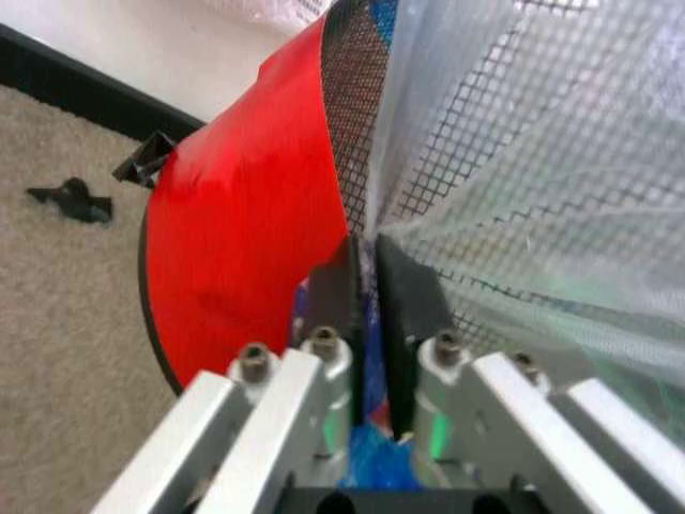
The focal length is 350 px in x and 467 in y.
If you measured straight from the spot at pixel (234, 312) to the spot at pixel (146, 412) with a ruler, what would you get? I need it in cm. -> 21.2
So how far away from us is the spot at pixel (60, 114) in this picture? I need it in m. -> 0.371
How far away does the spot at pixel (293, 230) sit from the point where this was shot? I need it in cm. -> 14.9
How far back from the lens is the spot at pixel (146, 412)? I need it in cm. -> 31.6
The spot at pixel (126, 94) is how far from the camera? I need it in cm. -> 38.6
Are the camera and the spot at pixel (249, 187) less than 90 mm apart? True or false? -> false
